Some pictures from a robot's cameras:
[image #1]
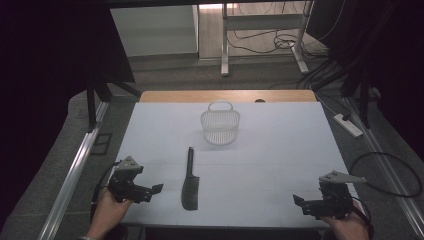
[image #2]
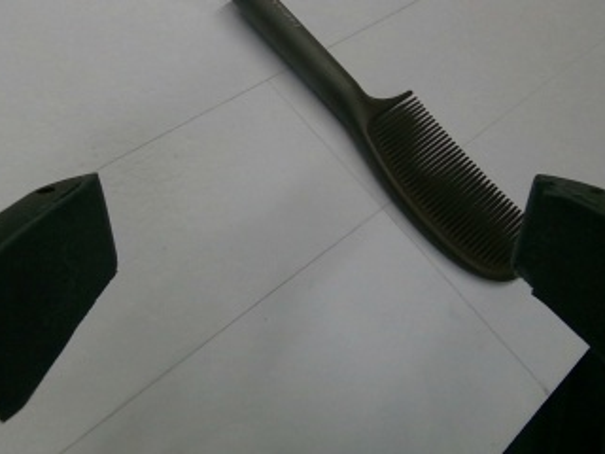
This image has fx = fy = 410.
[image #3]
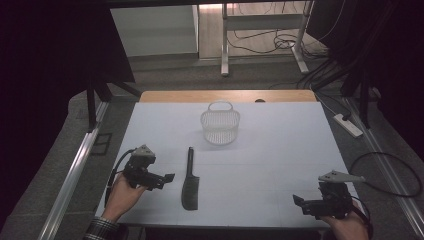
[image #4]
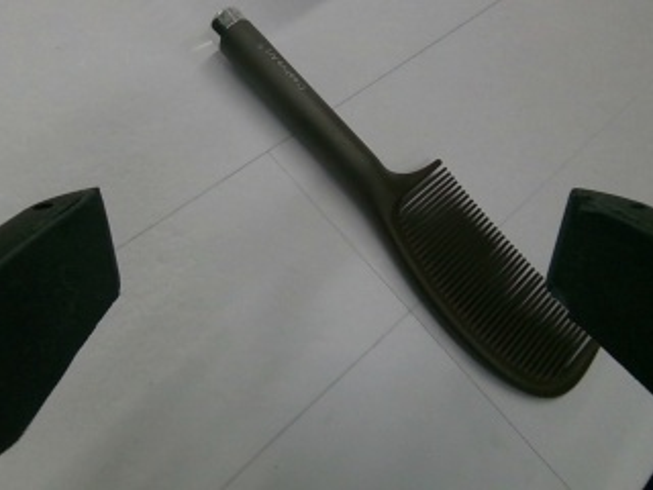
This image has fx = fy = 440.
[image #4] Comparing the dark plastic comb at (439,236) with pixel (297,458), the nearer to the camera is pixel (297,458).
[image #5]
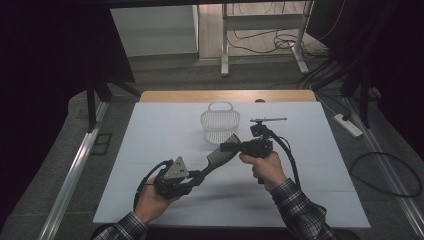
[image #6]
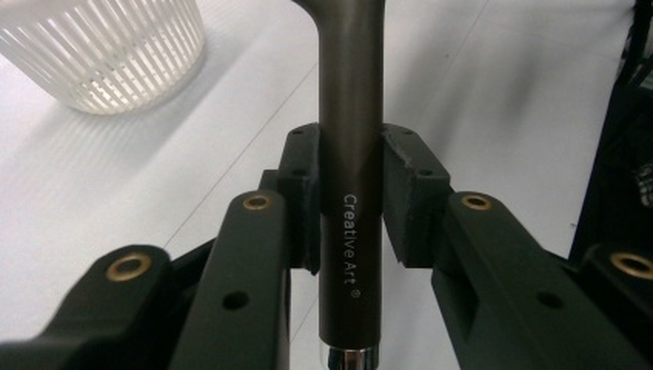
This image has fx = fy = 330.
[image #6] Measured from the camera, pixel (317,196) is 9.2cm away.
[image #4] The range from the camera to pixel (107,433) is 14.6cm.
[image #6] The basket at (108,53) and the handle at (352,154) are 18.2cm apart.
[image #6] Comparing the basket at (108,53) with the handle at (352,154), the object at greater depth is the basket.
